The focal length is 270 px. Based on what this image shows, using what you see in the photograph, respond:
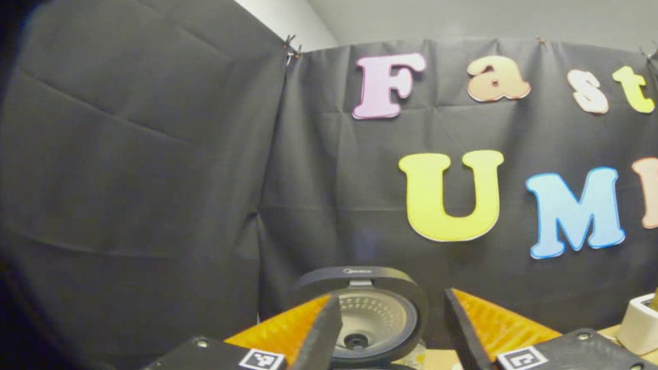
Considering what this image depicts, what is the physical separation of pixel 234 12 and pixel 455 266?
4.508 feet

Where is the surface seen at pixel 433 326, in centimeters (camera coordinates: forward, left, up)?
(64.0, -27.2, -48.4)

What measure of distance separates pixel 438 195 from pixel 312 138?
0.509 metres

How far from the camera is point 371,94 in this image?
3.108 ft

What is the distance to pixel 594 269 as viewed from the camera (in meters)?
0.455

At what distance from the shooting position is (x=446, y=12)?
1.753 m

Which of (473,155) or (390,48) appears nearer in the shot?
(473,155)

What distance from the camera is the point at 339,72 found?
3.336 ft

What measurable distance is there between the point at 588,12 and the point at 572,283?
2542mm

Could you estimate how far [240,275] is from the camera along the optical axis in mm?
835

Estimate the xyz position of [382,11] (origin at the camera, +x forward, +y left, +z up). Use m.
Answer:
(2.000, -0.400, 1.872)

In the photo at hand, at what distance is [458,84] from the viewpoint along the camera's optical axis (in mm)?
799

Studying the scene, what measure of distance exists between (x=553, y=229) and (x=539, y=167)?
8.80 inches

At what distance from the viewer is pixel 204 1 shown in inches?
28.70

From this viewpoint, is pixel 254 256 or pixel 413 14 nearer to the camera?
pixel 254 256

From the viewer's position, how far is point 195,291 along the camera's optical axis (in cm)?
69.2

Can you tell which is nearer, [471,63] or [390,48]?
[471,63]

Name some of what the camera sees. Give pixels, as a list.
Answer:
- holder (648,325)
